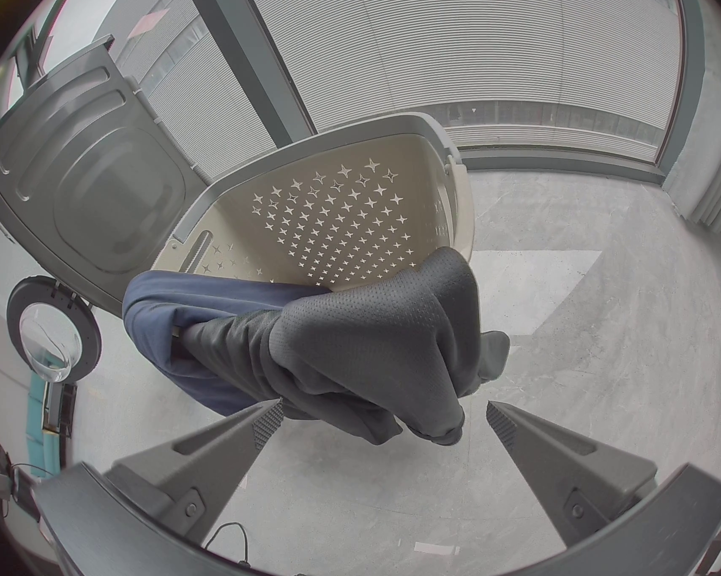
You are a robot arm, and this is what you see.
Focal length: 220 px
Give me the range from the camera to the surface at x=370, y=252. Use cm. Answer: Around 42.8 centimeters
Which is farther away in this picture, the surface at x=522, y=327 or the surface at x=352, y=372? Answer: The surface at x=522, y=327
Depth comparison between the surface at x=381, y=204 and the surface at x=344, y=328: which is farther? Answer: The surface at x=381, y=204
The surface at x=234, y=132 vs the surface at x=491, y=277: is the first one nearer the camera? Answer: No
I'm wondering how far the surface at x=352, y=372 is from the surface at x=234, y=132. Use cm. Answer: Around 102.8 centimeters
Calculate the distance from the surface at x=381, y=204 to the surface at x=522, y=327. Use cm. Answer: Around 35.4 centimeters
